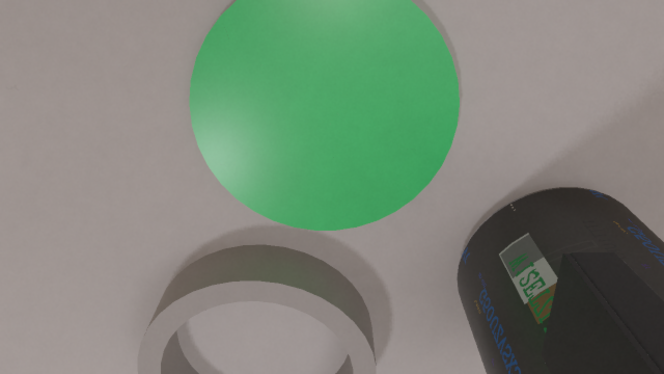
From the viewpoint of this photo, the can at column 528, row 266 is 16.5 centimetres away.
The point at column 591, row 217 lies at roughly 17.3 centimetres from the camera.
Between the point at column 346, row 367 and the point at column 304, row 171, the one that lies farther from the camera is the point at column 346, row 367.
In the real scene, the point at column 371, row 112 and the point at column 512, row 190 are separated by 6.3 centimetres, point to point.
The distance between the lens and the coaster at column 324, row 107 is 18.0 centimetres.
The distance of the can at column 528, row 266 from the point at column 346, row 367 is about 10.2 centimetres.
